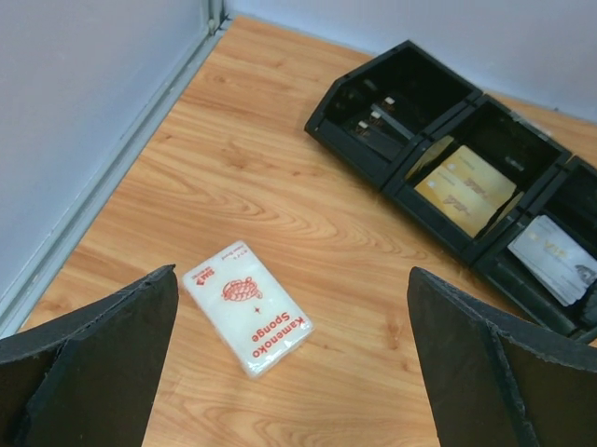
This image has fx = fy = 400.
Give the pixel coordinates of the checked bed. No checked bed in view, so I can't say.
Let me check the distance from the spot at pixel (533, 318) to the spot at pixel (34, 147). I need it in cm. From the spot at pixel (533, 318) to the spot at pixel (34, 147) it is 50.4 centimeters.
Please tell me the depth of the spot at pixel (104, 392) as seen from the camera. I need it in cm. Judging by eye, the spot at pixel (104, 392) is 9.0 centimeters from the camera.
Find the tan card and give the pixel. (464, 186)
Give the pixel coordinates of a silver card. (554, 261)
